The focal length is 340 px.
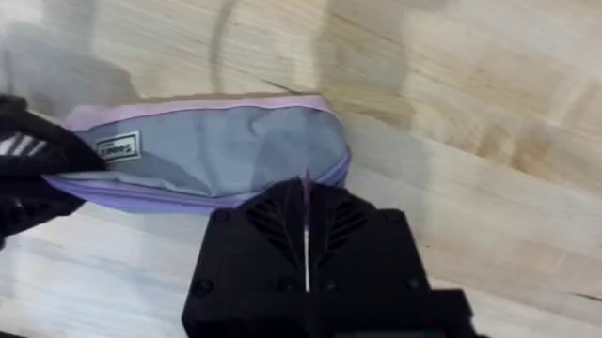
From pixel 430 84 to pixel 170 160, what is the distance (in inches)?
8.26

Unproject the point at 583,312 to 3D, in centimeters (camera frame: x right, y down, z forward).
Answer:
(30.8, 16.4, 38.0)

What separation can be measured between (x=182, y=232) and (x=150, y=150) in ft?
0.42

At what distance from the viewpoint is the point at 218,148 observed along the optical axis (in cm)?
23.1

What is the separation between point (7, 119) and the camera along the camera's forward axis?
180mm

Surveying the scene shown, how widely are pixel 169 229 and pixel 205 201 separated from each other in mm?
146

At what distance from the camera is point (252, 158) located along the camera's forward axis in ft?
0.74

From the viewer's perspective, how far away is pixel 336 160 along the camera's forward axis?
228 mm

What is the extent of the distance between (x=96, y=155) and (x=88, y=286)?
0.21 metres

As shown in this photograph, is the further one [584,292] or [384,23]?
[584,292]

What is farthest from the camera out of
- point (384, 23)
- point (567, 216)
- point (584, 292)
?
point (584, 292)

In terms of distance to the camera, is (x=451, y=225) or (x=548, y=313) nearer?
(x=451, y=225)

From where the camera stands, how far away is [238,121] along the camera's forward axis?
238 millimetres

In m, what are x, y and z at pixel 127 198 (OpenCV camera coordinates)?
(-0.113, 0.022, 0.219)

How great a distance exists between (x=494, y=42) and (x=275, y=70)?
6.83 inches

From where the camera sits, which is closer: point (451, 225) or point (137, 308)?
point (451, 225)

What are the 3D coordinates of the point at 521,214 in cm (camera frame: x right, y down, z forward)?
(20.8, 4.9, 33.1)

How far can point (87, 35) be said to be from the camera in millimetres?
268

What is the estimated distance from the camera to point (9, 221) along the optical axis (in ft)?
0.67

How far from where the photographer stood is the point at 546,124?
0.29m

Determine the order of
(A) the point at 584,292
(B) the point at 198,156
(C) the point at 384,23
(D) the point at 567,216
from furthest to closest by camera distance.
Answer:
(A) the point at 584,292
(D) the point at 567,216
(C) the point at 384,23
(B) the point at 198,156

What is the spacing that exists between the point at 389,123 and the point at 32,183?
0.26 meters

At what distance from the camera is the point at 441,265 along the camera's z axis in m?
0.36
